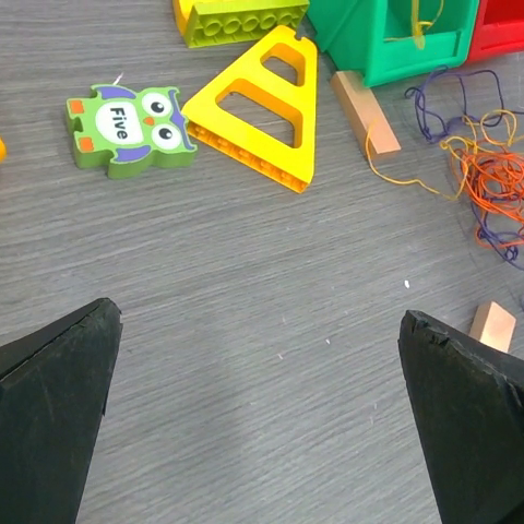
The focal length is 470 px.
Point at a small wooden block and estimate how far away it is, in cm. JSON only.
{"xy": [495, 323], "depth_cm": 33.7}
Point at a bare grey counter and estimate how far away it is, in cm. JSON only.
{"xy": [242, 251], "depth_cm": 29.7}
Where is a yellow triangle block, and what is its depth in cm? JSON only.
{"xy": [264, 109], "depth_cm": 34.2}
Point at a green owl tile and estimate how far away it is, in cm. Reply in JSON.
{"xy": [130, 130], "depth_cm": 27.6}
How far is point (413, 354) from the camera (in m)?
0.13
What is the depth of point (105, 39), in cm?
31.3
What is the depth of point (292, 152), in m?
0.32
